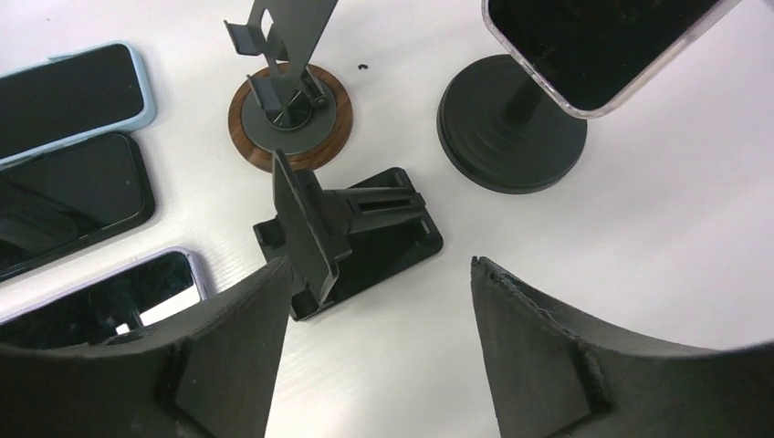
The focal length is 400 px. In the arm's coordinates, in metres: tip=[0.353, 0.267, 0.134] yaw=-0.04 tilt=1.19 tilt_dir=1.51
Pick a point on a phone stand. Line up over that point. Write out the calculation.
Phone stand: at (318, 232)
Where the gripper would land: (375, 298)
Error right in the picture: about -0.028 m
Error up in the picture: about 0.020 m
Picture right, in the arm's axes = (cos(yaw), sin(yaw)) = (cos(-0.04), sin(-0.04)) = (0.999, -0.040)
Picture up, in the arm's axes = (-sin(yaw), cos(yaw)) = (0.040, 0.999)
Move = error right * picture right + error up * picture up = -0.028 * (0.999, -0.040) + 0.020 * (0.040, 0.999) = (-0.027, 0.021) m
New position = tip + move = (0.353, 0.267) + (-0.027, 0.021) = (0.326, 0.288) m
Distance to move = sqrt((-0.027)^2 + 0.021^2) = 0.034 m
Lined up before the move (within 0.02 m)? 0.034 >= 0.02, so no
